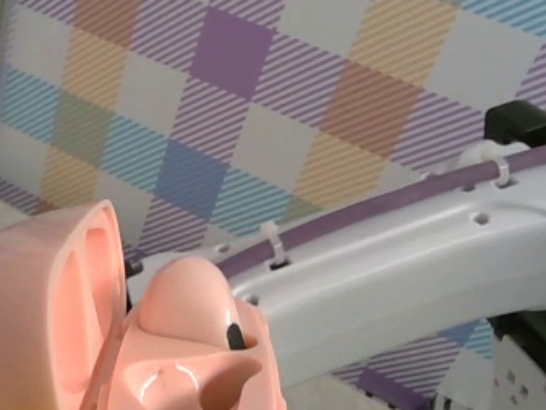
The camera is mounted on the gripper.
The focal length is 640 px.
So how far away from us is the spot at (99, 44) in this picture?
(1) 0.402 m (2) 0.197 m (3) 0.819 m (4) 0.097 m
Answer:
3
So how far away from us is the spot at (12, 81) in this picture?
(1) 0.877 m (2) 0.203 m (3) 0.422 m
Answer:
1
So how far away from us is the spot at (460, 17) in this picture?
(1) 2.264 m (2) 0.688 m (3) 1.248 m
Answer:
2
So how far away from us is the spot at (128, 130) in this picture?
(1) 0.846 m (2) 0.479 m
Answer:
1
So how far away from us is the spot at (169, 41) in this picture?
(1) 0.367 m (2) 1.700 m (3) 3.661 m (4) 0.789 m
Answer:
4
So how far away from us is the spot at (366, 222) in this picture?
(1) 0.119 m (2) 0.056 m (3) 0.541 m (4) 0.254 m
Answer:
4
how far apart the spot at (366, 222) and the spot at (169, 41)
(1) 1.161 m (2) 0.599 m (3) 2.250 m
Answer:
2
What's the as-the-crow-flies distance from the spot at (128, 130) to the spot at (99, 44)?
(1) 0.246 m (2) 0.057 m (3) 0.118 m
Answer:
3
